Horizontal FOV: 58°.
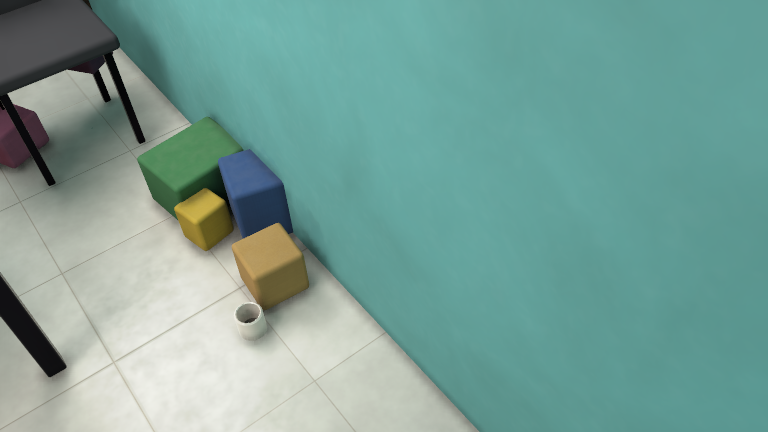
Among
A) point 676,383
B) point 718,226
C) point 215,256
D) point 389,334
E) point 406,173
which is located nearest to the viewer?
point 718,226

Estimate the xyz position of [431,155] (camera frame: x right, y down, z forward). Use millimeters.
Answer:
(97, -123, 1398)

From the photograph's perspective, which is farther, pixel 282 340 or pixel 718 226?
pixel 282 340

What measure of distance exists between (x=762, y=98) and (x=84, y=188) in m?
2.477

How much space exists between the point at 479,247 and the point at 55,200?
1.890 metres

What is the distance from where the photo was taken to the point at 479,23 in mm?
1077

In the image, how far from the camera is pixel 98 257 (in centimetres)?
242.3

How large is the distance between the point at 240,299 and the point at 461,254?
1026 millimetres

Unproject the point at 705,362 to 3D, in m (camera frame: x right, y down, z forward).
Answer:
(0.485, 0.221, 1.035)

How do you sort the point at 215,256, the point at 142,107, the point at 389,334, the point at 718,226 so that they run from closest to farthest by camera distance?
the point at 718,226
the point at 389,334
the point at 215,256
the point at 142,107

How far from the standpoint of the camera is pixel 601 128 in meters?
0.974

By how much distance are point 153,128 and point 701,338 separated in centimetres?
243.0

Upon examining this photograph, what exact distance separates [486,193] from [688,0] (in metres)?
0.586

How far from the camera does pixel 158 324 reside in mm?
2221

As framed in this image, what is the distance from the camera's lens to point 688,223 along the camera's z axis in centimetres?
92.8

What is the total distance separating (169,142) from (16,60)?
1.879 feet

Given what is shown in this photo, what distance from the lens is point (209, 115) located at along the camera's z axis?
8.543 feet

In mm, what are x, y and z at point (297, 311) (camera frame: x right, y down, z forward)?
(-281, 311, 2235)

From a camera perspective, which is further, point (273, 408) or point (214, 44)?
point (214, 44)

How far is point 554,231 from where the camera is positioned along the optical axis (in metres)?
1.184

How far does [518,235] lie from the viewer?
1281 millimetres

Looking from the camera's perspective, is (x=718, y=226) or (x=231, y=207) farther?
(x=231, y=207)

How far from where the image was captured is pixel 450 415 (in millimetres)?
1971
